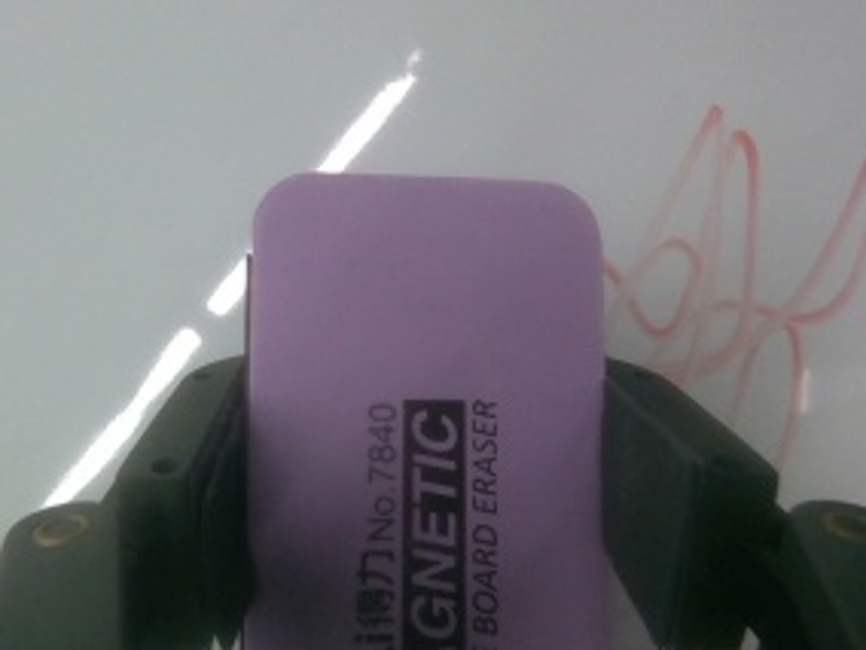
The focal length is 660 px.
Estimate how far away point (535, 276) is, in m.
0.084
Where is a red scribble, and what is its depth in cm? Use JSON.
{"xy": [687, 358], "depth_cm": 12.1}
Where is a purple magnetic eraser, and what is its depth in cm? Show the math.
Pixel: (428, 352)
Endpoints: (251, 453), (596, 453)
Size in the image = 596 − 251 = 345 px
Real size ≈ 4.3 cm
Depth = focal length × real size ÷ size in the image = 660 × 4.3 ÷ 345 = 8.2 cm
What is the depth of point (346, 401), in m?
0.082
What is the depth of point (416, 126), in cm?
12.2
